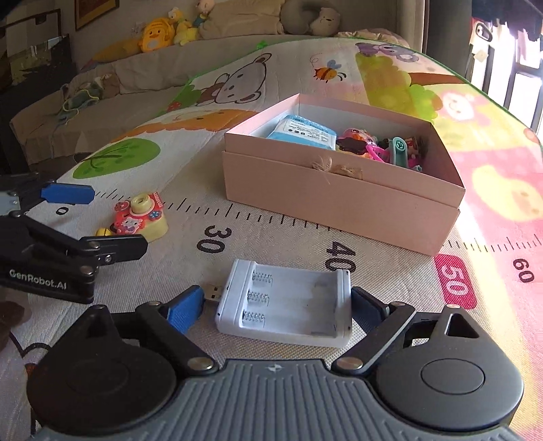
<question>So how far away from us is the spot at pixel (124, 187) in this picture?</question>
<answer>26.4 cm</answer>
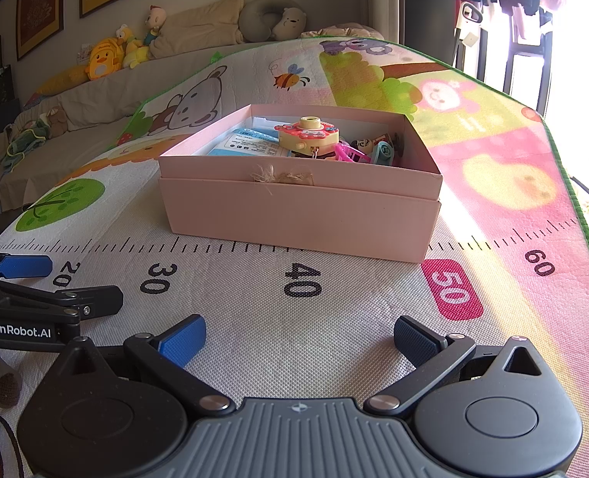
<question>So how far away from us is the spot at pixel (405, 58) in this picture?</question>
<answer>45.6 cm</answer>
